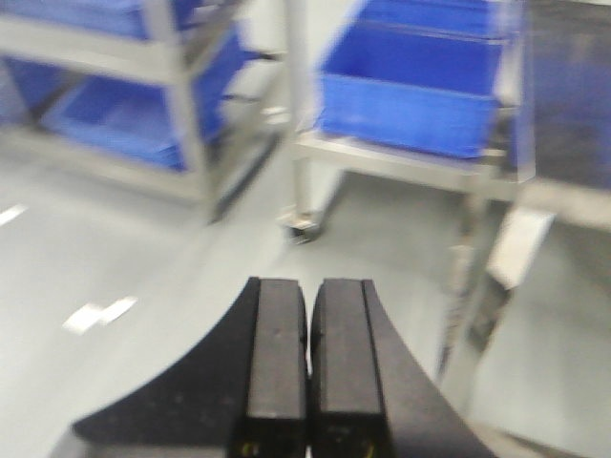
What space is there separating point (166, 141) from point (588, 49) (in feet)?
3.904

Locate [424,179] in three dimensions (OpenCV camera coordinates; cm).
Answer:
(30.0, -6.5, 109.1)

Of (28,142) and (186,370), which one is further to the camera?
(28,142)

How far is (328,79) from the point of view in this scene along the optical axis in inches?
41.73

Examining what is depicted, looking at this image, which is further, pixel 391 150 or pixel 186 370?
pixel 391 150

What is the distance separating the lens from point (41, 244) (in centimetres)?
141.8

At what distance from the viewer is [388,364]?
0.287 feet

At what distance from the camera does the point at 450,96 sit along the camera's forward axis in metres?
0.980

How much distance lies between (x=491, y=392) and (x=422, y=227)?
512mm

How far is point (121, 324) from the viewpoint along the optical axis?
1.212 metres

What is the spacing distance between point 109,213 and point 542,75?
50.45 inches

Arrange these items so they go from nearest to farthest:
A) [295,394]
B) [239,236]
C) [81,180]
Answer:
[295,394] < [239,236] < [81,180]

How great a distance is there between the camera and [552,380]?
108.9 cm

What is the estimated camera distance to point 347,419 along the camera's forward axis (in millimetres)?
77

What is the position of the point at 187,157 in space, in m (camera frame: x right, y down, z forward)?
(-0.337, -0.158, 1.489)

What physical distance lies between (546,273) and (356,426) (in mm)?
1417

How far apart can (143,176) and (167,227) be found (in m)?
0.238

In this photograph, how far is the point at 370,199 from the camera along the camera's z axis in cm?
154.0

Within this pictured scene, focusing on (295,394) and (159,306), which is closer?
(295,394)

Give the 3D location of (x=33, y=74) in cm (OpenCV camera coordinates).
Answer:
(-94.2, -48.2, 171.9)

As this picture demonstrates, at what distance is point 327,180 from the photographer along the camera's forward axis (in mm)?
1624

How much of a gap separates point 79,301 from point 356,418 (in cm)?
134.3

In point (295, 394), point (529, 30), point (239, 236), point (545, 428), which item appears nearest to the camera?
point (295, 394)
